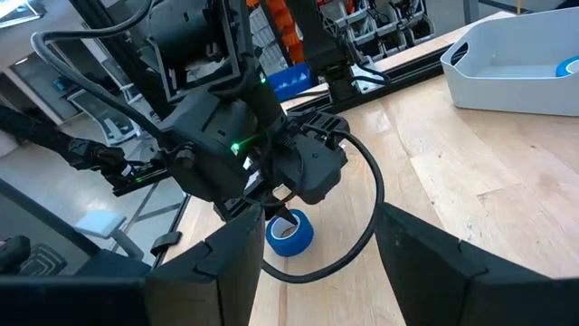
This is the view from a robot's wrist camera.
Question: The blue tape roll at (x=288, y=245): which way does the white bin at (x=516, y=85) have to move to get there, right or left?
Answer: left

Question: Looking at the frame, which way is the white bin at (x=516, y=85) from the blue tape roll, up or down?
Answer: up

